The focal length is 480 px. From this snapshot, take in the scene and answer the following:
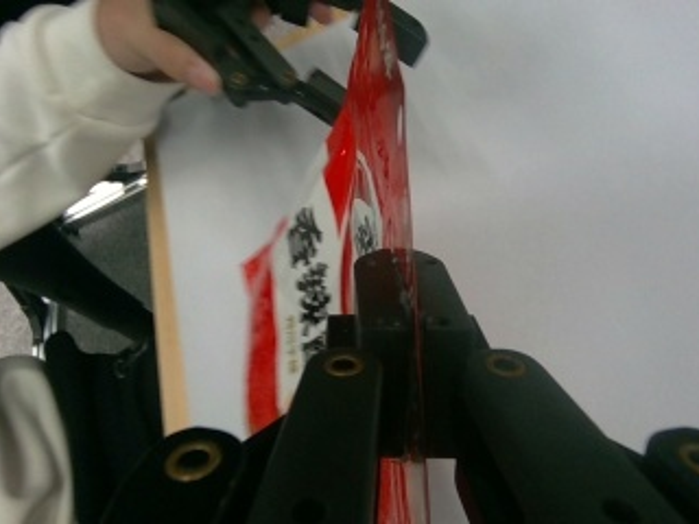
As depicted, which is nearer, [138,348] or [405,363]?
[405,363]

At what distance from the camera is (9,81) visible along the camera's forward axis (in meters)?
0.313

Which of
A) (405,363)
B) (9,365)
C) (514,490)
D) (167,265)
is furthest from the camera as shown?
(9,365)

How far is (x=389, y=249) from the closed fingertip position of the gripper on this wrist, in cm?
1.4

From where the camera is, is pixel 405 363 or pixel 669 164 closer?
pixel 405 363

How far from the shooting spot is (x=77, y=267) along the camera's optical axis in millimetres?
520

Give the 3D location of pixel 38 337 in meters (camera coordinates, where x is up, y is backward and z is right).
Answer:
(-0.207, -1.307, -0.854)

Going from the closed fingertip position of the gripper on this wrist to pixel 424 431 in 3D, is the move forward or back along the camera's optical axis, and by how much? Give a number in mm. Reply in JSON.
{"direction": "back", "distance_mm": 33}

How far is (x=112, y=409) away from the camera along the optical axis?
1.415ft

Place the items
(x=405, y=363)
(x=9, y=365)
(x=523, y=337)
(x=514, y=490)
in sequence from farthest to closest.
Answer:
(x=9, y=365), (x=523, y=337), (x=405, y=363), (x=514, y=490)

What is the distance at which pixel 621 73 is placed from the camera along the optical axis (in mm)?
258

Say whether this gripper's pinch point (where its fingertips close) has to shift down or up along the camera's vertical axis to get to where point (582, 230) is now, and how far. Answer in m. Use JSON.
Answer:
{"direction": "up", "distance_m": 0.022}

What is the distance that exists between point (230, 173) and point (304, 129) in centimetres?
6.0

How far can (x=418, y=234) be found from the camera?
26.9 centimetres

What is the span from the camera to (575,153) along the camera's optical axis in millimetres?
252

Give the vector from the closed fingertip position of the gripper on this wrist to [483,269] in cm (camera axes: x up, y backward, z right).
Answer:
(0.2, -13.7, 6.0)

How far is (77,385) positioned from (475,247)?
389mm

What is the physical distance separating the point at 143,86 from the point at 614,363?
318 mm

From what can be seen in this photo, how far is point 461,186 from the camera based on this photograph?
10.58 inches

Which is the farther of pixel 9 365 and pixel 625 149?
pixel 9 365

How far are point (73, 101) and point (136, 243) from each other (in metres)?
1.031

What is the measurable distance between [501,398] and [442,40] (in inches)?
11.66

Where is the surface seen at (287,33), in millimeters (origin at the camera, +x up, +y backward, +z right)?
(172, -357, -47)

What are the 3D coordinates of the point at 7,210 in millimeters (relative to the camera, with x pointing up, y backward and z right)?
(40, -370, -266)

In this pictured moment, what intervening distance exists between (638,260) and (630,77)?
0.349ft

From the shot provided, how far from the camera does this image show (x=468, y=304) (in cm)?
24.6

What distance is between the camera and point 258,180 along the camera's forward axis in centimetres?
32.1
